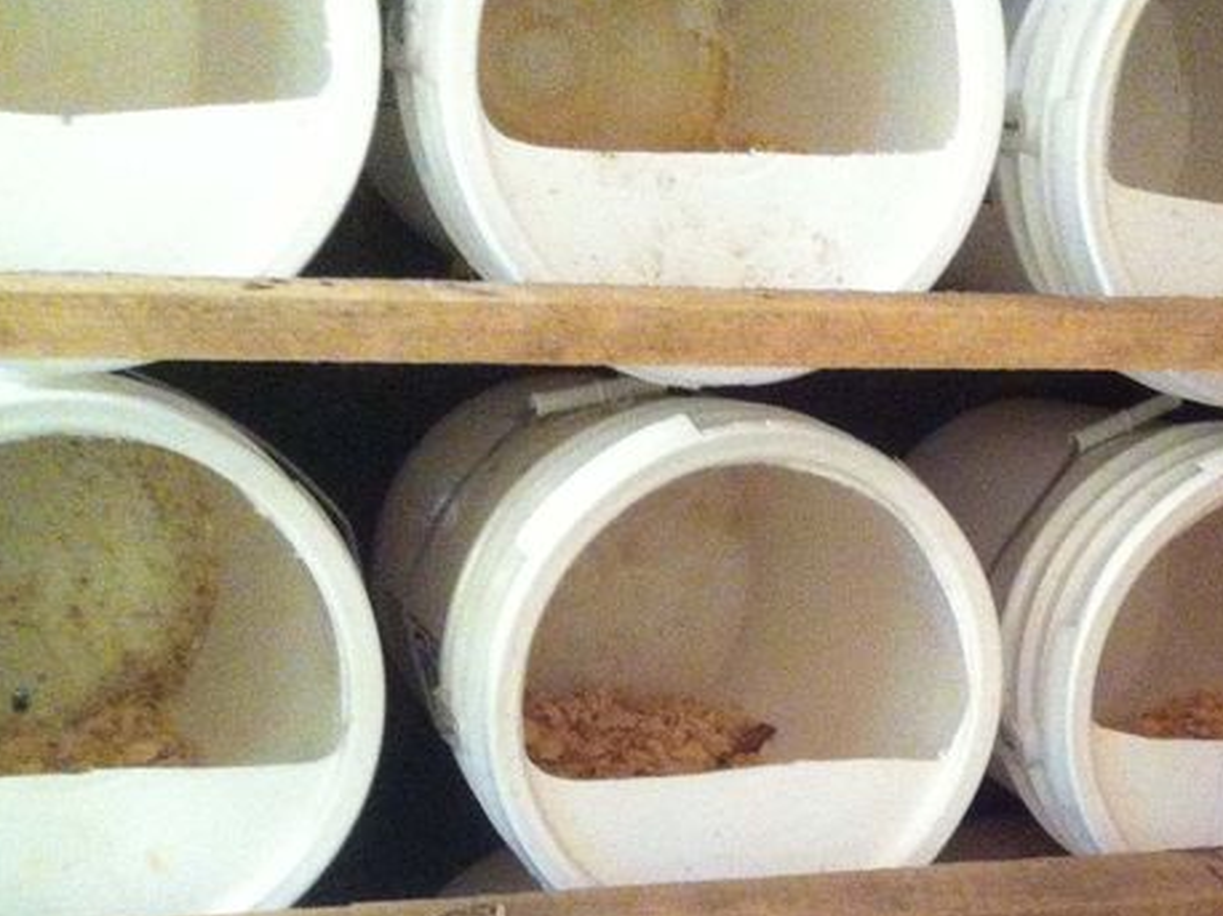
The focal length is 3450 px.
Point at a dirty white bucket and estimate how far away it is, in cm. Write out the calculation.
Pixel: (692, 38)
Endpoints: (393, 33), (1002, 49)
Apparent size = sqrt((1002 - 393)**2 + (49 - 33)**2) = 609 px
Actual size ~ 31.4 cm
Distance = focal length * actual size / apparent size = 3450 * 31.4 / 609 = 177.9 cm
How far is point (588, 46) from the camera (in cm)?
187.6
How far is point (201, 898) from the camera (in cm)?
171.7
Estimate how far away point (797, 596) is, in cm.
198.3
